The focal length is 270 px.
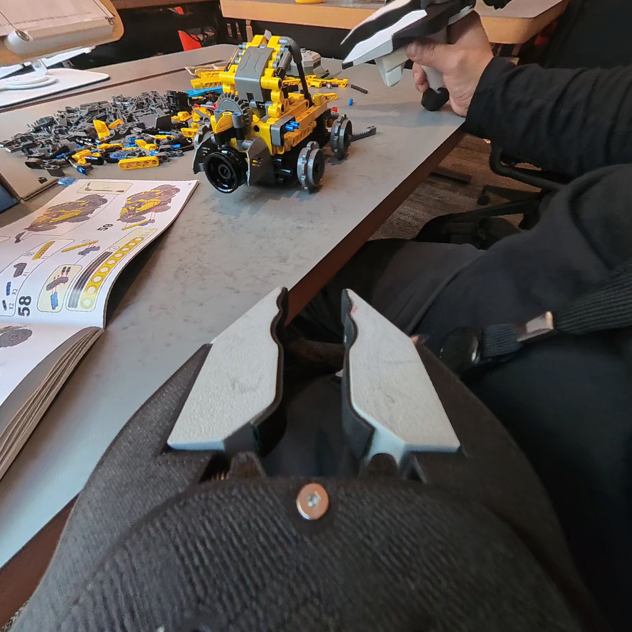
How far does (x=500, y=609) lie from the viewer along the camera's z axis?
38mm

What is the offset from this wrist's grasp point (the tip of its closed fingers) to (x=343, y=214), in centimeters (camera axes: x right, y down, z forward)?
(2.4, -7.6, 8.3)

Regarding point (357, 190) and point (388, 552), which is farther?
point (357, 190)

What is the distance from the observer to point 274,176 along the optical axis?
24.6cm

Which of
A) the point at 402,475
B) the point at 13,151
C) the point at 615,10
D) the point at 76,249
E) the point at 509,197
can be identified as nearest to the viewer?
the point at 402,475

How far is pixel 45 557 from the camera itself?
0.351ft

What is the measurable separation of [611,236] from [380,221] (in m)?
0.16

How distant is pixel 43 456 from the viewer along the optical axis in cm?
11.8

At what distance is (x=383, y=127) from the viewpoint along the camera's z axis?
36.3cm

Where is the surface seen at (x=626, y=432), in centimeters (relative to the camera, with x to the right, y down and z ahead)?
(11.7, 4.3, 9.9)

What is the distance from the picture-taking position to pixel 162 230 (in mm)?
213

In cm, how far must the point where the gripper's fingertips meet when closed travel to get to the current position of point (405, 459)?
10.4

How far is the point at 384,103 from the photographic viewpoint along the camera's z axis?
422 millimetres

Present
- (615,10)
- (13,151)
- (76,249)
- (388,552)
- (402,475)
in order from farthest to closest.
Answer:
1. (615,10)
2. (13,151)
3. (76,249)
4. (402,475)
5. (388,552)

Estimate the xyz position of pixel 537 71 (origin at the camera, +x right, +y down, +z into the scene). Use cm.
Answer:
(26.0, -28.7, 31.1)

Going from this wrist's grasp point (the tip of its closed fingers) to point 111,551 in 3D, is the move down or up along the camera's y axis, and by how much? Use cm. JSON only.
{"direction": "down", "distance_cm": 5.4}

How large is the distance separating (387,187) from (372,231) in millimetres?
49

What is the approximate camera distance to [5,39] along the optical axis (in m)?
0.35

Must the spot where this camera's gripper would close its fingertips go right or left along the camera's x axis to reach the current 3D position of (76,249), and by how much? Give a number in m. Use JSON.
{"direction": "left", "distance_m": 0.167}

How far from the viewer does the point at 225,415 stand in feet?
0.23

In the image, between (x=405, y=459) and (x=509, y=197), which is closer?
(x=405, y=459)

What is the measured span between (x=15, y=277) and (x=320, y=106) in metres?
0.29

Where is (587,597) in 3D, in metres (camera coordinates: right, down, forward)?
(0.043, 0.045, 0.042)

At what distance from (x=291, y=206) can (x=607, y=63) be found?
3.639 ft

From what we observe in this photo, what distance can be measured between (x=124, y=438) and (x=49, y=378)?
0.10m

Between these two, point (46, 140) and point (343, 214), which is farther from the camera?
point (46, 140)

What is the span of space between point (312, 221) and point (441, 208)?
1.47 metres
